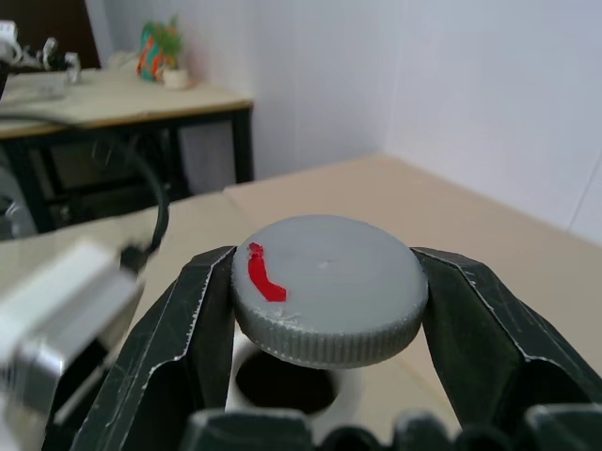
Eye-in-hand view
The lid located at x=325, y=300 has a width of 0.044m.
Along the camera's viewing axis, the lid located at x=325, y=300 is 0.081m out.
